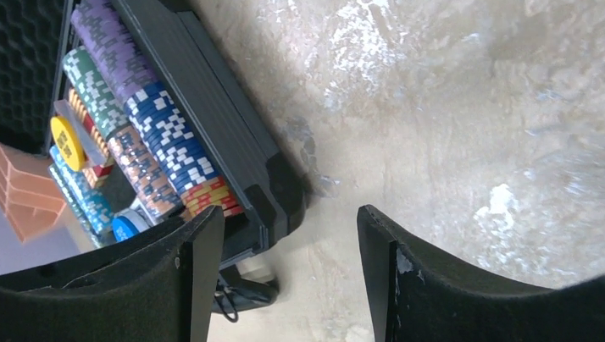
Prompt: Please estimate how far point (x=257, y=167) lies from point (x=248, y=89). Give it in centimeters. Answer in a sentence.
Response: As the crow flies, point (x=257, y=167) to point (x=248, y=89) is 6.1 centimetres.

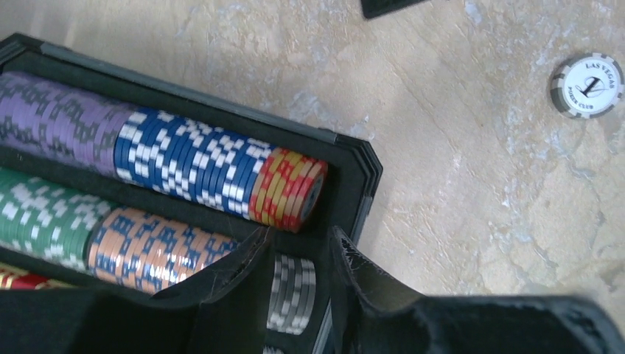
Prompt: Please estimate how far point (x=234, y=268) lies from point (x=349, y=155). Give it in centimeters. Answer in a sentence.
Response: As the crow flies, point (x=234, y=268) to point (x=349, y=155) is 8.8 centimetres.

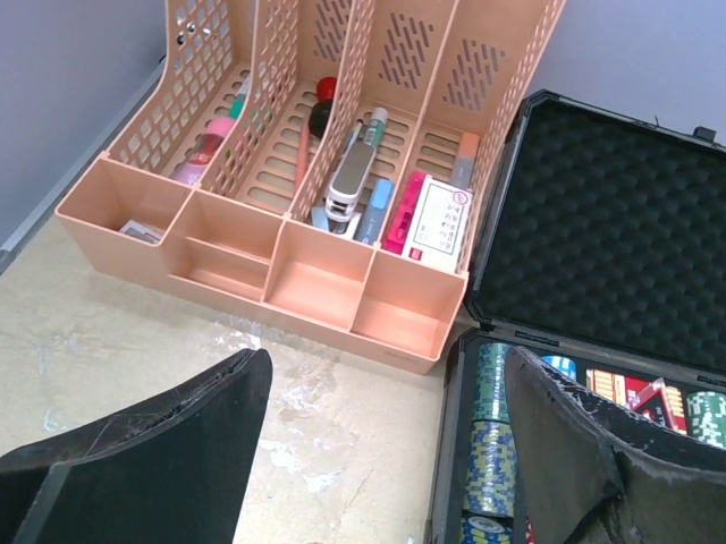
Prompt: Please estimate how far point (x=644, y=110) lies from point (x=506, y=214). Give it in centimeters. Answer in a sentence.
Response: As the crow flies, point (x=644, y=110) to point (x=506, y=214) is 27.1 centimetres.

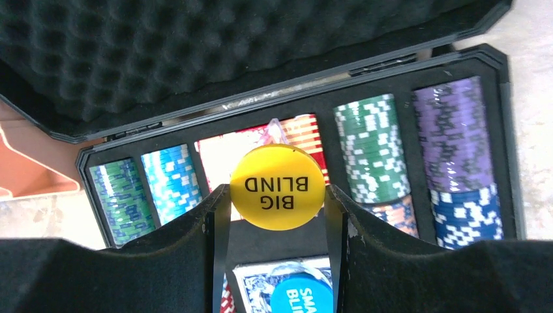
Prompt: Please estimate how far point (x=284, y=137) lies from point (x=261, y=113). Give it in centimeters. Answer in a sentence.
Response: As the crow flies, point (x=284, y=137) to point (x=261, y=113) is 2.6 centimetres.

